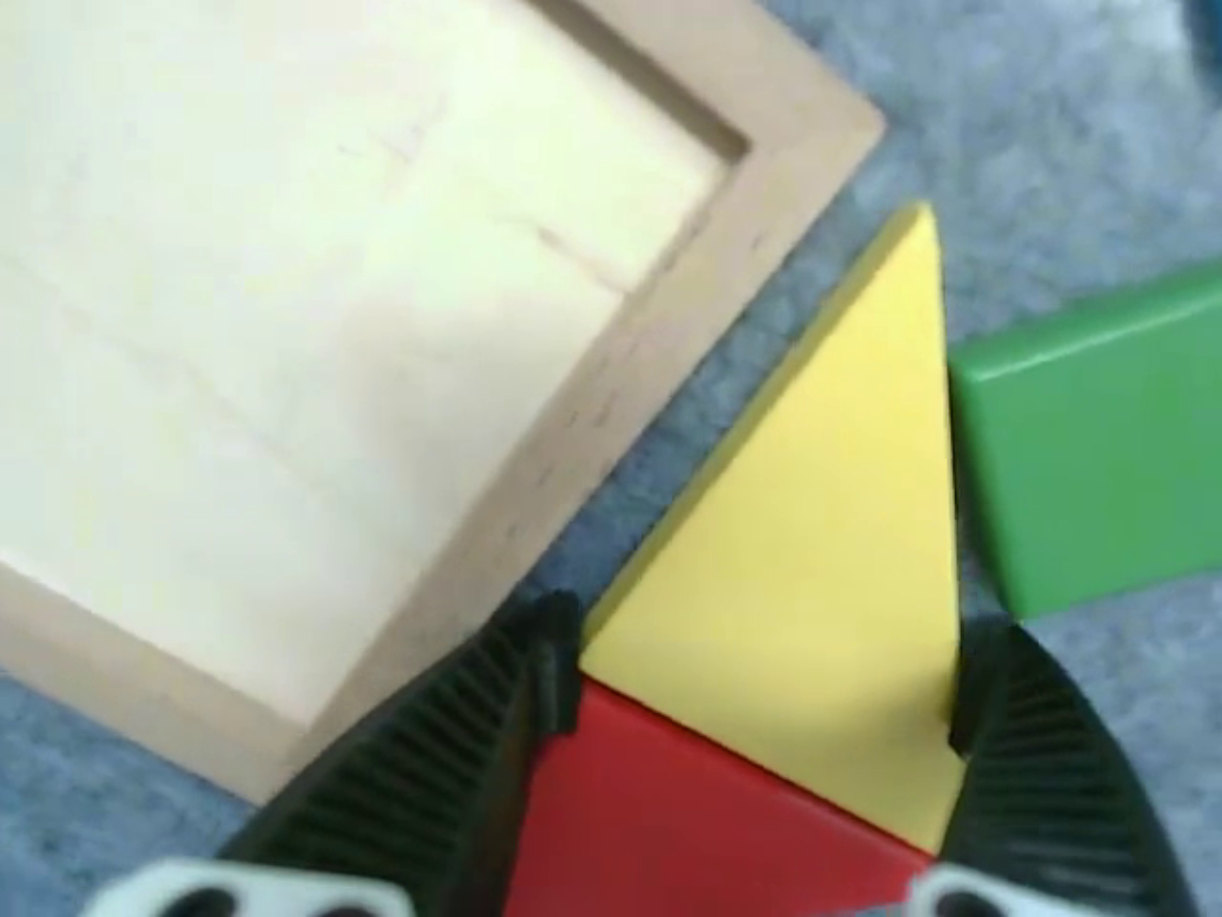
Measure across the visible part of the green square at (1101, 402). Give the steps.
Actual span ~ 3.5 cm
Opposite edges: (1075, 304), (1149, 580)
Span in the image = sqrt((1149 - 1075)**2 + (580 - 304)**2) = 286 px
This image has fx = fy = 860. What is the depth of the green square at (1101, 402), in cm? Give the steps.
Depth = focal length * actual span / span in the image = 860 * 3.5 / 286 = 10.5 cm
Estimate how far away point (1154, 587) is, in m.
0.12
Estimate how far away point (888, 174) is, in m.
0.10
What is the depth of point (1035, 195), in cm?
9.7
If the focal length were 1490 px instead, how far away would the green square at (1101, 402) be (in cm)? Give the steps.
Depth = focal length * actual span / span in the image = 1490 * 3.5 / 286 = 18.2 cm
